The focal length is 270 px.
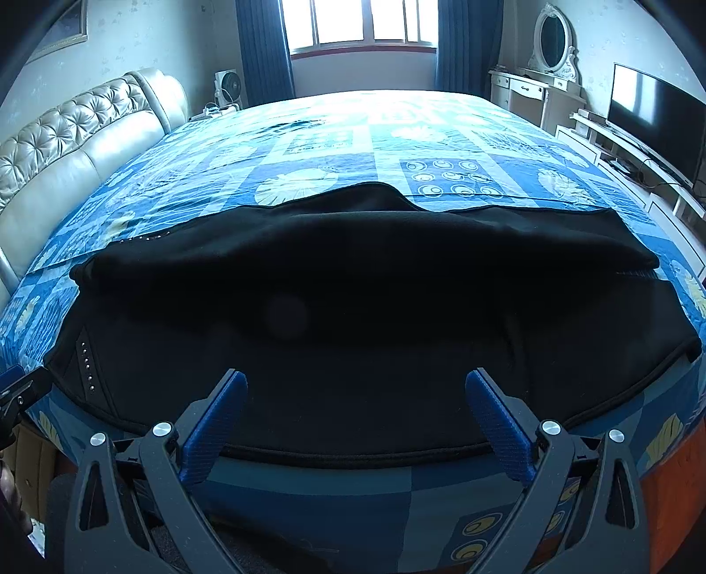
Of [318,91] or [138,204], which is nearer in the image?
[138,204]

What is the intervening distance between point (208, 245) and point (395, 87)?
3.087 meters

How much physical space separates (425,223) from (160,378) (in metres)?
0.245

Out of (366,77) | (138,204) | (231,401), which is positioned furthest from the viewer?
(366,77)

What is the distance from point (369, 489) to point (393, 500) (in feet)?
0.051

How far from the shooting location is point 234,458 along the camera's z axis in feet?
0.455

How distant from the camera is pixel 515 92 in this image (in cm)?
163.2

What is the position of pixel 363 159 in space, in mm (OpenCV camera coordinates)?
(10, -236, 425)

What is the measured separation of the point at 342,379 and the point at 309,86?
3.206m

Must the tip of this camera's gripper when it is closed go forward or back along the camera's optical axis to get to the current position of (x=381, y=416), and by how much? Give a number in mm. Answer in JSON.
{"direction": "forward", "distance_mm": 22}

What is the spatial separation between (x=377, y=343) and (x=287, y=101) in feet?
5.014

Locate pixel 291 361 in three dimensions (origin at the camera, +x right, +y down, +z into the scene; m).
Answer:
(-0.045, 0.044, 0.178)

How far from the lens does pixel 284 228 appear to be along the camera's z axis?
210mm

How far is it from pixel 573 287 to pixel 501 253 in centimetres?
9.3

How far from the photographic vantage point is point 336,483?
13.0 cm

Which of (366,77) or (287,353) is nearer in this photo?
(287,353)

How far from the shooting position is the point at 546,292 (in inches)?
7.81

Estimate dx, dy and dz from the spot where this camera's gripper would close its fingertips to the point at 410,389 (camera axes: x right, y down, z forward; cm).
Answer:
(3.2, 2.2, 3.2)

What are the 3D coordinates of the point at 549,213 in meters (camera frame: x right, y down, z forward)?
(0.264, -0.114, 0.290)

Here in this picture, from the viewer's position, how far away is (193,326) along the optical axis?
19.8cm

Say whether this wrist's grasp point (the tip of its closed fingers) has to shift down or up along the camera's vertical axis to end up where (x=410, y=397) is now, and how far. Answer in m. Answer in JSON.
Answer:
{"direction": "down", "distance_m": 0.026}

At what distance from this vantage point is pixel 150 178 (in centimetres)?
59.0

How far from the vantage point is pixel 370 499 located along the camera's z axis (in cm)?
12.3

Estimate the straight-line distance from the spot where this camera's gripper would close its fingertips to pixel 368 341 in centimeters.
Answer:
5.7

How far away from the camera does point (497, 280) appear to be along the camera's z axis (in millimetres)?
209

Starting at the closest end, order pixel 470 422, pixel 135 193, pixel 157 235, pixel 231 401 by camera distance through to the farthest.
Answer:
pixel 231 401 < pixel 470 422 < pixel 157 235 < pixel 135 193

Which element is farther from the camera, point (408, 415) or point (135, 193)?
point (135, 193)
